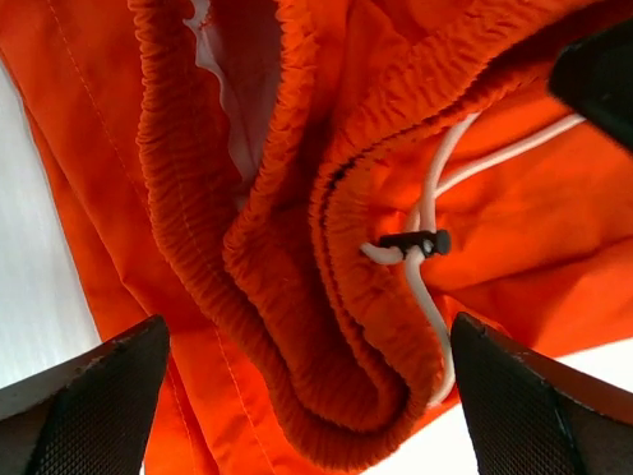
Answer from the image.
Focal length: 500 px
### Tell me the distance from the viewpoint to the waistband located at [285, 273]. Report lengths in centimeters. Answer in JSON.
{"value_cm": 15.4}

### Estimate the camera's range to the spot at pixel [68, 346]. Report lengths in centimeters. Answer in JSON.
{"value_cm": 17.9}

### What's the distance from my viewpoint to the spot at pixel [24, 194]? Report lengths in centimeters. Answer in JSON.
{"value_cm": 16.6}

### Depth reading at the spot at pixel [546, 272]? Report lengths in centimeters. Answer in JSON.
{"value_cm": 20.7}

